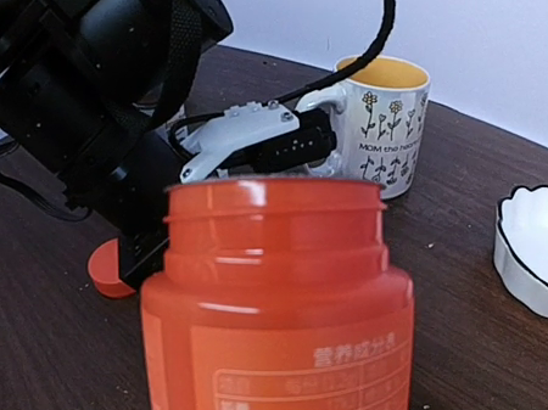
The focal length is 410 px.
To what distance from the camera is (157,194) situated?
21.5cm

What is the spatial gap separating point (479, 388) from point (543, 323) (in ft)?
0.293

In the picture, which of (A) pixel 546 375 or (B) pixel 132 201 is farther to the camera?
(A) pixel 546 375

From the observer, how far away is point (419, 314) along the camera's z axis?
287 mm

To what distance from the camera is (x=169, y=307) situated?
6.3 cm

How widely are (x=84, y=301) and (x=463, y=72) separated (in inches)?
22.06

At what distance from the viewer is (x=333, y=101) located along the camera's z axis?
0.335m

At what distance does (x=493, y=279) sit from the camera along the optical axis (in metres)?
0.309

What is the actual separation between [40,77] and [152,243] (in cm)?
10.2

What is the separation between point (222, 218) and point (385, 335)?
0.105ft

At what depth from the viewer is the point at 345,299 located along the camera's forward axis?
2.38 inches

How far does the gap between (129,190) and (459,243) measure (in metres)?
0.279

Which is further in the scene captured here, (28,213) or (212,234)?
(28,213)

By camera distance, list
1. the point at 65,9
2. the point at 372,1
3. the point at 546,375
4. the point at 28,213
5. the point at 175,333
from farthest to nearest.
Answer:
the point at 372,1
the point at 28,213
the point at 546,375
the point at 65,9
the point at 175,333

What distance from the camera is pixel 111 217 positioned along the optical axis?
8.40 inches

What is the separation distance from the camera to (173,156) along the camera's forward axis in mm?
228

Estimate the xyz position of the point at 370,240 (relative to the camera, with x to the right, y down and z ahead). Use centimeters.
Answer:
(1.6, 0.6, 6.9)

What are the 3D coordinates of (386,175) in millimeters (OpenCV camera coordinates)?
(101, -27, 364)

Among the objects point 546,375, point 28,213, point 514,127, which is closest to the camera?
point 546,375

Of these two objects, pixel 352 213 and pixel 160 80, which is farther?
pixel 160 80

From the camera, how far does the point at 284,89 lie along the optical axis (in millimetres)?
603

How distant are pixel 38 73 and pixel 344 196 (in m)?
0.169

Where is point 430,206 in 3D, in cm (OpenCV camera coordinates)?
(15.2, 0.0, 38.4)
